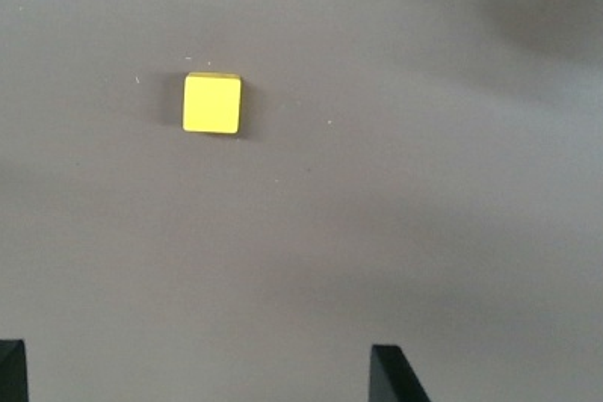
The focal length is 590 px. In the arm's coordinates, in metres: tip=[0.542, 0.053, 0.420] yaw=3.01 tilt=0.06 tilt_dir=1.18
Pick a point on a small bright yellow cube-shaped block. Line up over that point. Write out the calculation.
Small bright yellow cube-shaped block: pixel (213, 94)
Spot straight below the gripper: (234, 130)
Gap right in the image ≈ -0.018 m
Gap up in the image ≈ 0.041 m
Image right, in the arm's axes = (cos(yaw), sin(yaw)) = (cos(3.01), sin(3.01)) = (-0.991, 0.131)
Image up, in the arm's axes = (-sin(yaw), cos(yaw)) = (-0.131, -0.991)
Move = gap right × image right + gap up × image up = -0.018 × (-0.991, 0.131) + 0.041 × (-0.131, -0.991) = (0.012, -0.043) m
Goal = tip + move = (0.542, 0.053) + (0.012, -0.043) = (0.554, 0.010) m
Length of the move = √(0.012² + (-0.043)²) = 0.045 m
Already lined up (within 0.02 m)? 0.045 ≥ 0.02, so no
